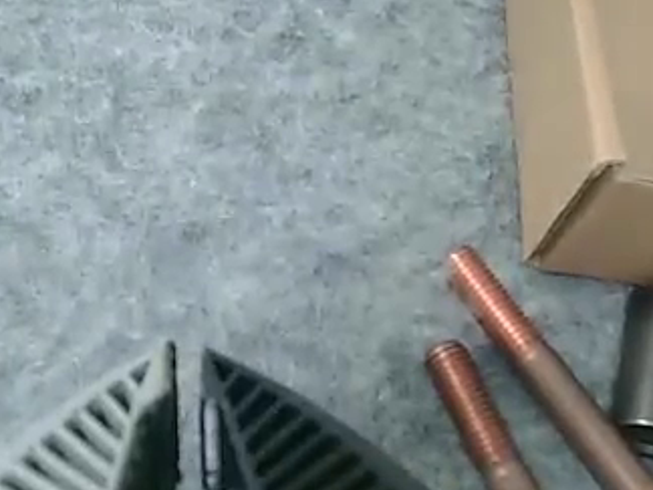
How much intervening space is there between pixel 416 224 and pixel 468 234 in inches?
0.50

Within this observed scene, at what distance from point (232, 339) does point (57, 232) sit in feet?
0.160

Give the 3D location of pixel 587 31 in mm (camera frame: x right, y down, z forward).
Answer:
(56, -46, 199)

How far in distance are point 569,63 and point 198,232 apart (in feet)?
0.300

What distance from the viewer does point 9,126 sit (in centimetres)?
22.0

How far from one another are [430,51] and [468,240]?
5.9 centimetres

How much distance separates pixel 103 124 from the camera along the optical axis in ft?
0.736

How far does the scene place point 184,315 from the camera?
202 mm

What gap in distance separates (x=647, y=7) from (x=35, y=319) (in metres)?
0.195

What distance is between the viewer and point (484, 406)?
0.611 ft

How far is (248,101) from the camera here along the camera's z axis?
0.233m

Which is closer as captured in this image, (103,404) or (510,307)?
(103,404)

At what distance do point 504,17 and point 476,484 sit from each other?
0.133 metres

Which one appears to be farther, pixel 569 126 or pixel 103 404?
pixel 569 126

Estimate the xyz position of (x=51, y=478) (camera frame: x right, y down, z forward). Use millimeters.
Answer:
(-31, 26, 101)

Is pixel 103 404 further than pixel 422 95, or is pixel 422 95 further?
pixel 422 95

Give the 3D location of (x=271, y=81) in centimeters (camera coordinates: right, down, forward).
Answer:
(-1.5, -4.3, 23.7)

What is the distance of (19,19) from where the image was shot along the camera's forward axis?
0.236 m

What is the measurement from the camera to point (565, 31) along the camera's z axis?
0.206m

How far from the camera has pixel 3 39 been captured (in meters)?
0.232

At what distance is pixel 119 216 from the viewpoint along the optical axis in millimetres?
212
